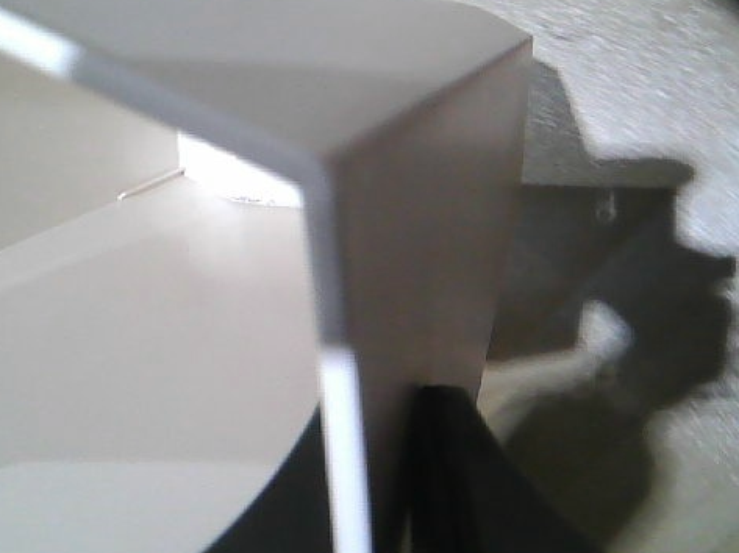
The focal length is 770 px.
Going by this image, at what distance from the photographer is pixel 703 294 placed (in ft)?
2.068

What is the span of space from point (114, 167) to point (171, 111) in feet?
1.459

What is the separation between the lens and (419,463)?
3.87 inches

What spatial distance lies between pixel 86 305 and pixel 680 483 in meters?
0.497

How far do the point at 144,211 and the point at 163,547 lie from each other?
0.280 metres

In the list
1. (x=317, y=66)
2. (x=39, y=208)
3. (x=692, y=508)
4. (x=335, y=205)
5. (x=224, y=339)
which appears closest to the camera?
(x=335, y=205)

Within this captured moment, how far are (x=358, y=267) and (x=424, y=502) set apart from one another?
1.17 inches

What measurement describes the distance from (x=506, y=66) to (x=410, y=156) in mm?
124

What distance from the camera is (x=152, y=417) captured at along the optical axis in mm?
317

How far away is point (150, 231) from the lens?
0.473m

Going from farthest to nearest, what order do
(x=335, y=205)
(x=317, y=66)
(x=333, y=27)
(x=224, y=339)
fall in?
(x=224, y=339) > (x=333, y=27) > (x=317, y=66) > (x=335, y=205)

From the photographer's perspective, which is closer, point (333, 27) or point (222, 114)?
point (222, 114)

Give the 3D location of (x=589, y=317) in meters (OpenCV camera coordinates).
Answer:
(0.187, 0.035, 0.652)

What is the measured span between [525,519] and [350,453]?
20 millimetres

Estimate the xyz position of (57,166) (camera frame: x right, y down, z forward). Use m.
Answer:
(-0.181, -0.064, 0.456)

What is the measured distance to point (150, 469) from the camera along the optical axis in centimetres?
30.1

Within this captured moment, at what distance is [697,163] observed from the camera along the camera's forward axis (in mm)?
624

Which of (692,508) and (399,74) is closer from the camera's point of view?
(399,74)

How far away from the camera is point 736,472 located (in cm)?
62.8

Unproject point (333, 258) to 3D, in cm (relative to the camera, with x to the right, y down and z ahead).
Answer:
(-0.4, -0.2, 8.1)

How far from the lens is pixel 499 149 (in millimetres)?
306

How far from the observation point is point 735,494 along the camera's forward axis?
2.063 ft

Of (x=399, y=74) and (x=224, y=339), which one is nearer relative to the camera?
(x=399, y=74)
